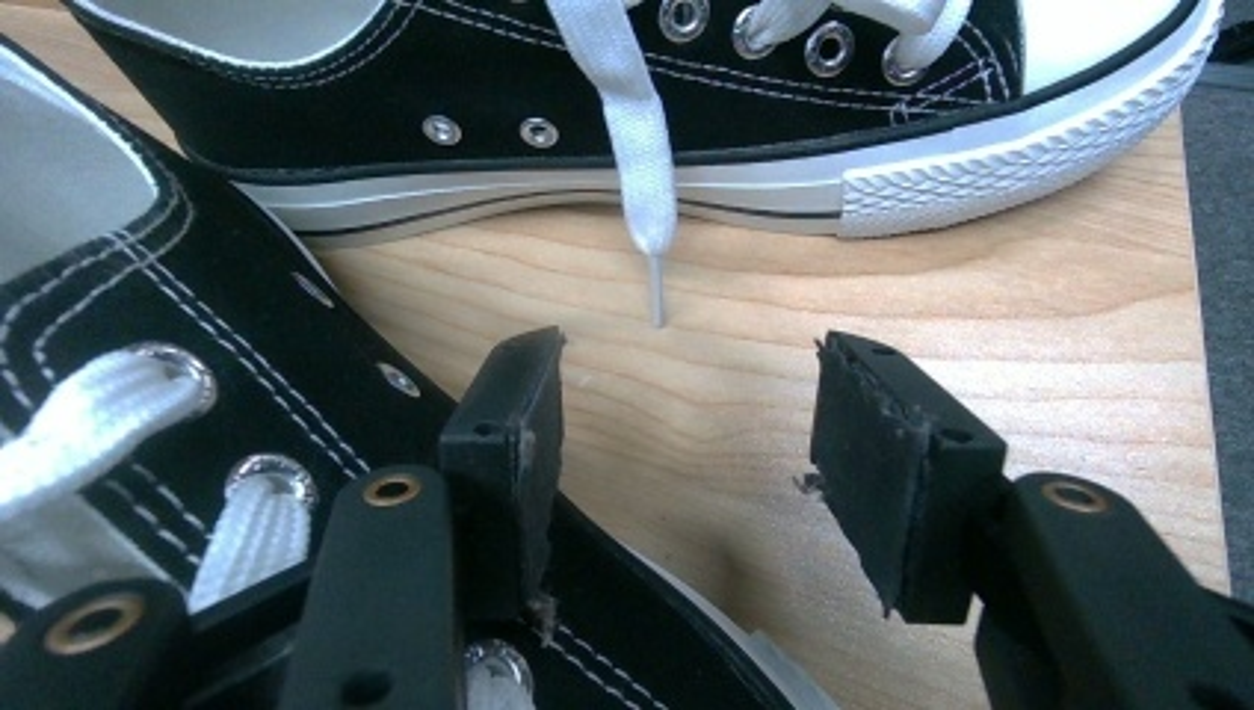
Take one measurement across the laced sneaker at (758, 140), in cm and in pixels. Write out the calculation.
Real size ~ 21.8 cm
Edge pixels: (181, 140), (1137, 140)
Size in pixels = 1137 - 181 = 956 px
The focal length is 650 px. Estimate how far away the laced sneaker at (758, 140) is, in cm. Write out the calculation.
Distance = focal length * real size / size in pixels = 650 * 21.8 / 956 = 14.8 cm
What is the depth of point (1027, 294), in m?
0.151
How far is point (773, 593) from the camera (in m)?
0.125
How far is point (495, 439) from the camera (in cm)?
6.8
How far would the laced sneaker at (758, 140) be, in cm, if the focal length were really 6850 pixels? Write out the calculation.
Distance = focal length * real size / size in pixels = 6850 * 21.8 / 956 = 156.2 cm
